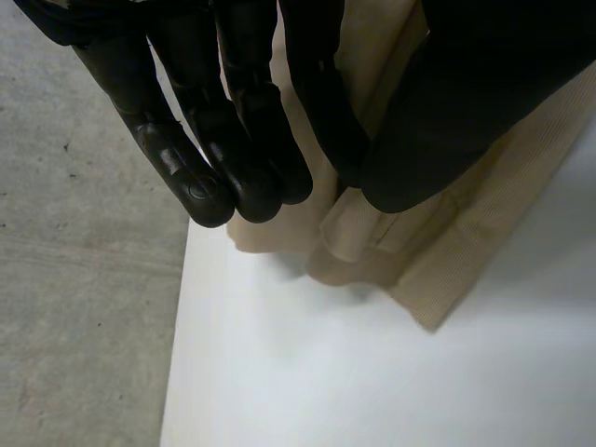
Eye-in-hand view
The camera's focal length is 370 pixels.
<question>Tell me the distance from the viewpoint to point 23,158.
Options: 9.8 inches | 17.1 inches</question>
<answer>17.1 inches</answer>
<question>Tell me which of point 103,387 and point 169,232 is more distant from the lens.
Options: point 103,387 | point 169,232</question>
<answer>point 169,232</answer>
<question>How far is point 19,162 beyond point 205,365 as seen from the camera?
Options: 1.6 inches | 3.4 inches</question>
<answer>3.4 inches</answer>
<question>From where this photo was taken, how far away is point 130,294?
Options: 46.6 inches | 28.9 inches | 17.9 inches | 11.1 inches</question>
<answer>17.9 inches</answer>
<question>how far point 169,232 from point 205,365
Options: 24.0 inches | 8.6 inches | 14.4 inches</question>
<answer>8.6 inches</answer>
